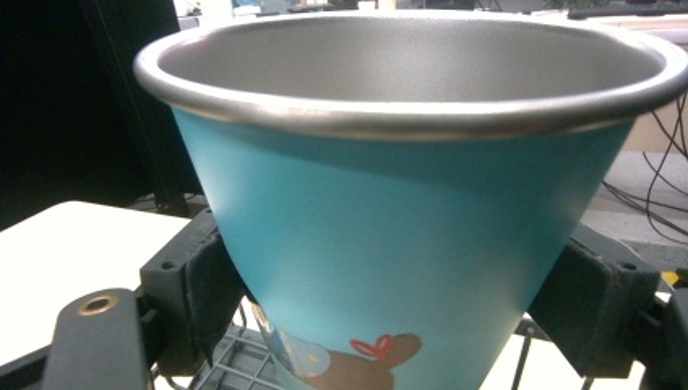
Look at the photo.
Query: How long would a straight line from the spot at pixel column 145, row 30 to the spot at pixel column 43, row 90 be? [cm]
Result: 35.0
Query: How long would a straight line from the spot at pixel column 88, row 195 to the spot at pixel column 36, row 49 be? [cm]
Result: 47.4
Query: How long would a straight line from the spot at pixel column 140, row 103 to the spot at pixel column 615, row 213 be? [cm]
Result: 189.6
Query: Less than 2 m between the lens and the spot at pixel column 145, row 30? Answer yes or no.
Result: Yes.
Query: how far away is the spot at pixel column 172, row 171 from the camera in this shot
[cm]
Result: 137.4
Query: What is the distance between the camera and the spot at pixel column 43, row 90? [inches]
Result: 40.9
